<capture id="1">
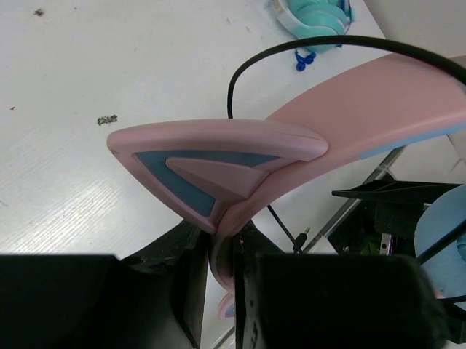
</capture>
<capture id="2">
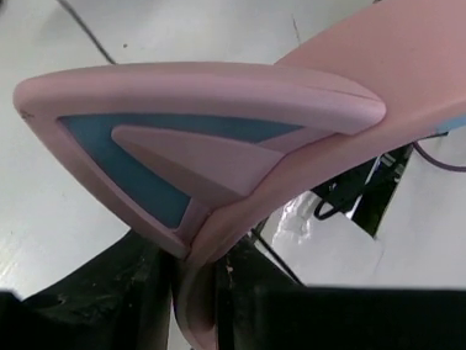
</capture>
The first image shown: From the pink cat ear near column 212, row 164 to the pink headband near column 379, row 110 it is 4.3 centimetres.
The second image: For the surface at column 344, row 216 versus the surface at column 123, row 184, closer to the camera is the surface at column 123, row 184.
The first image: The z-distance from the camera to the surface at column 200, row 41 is 47.0 centimetres.
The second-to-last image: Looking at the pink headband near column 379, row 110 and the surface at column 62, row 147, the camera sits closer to the pink headband near column 379, row 110.
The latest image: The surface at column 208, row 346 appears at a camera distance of 12.9 centimetres.
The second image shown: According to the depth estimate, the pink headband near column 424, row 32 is 7.9 centimetres from the camera.
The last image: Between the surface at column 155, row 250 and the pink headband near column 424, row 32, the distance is 6.7 centimetres.
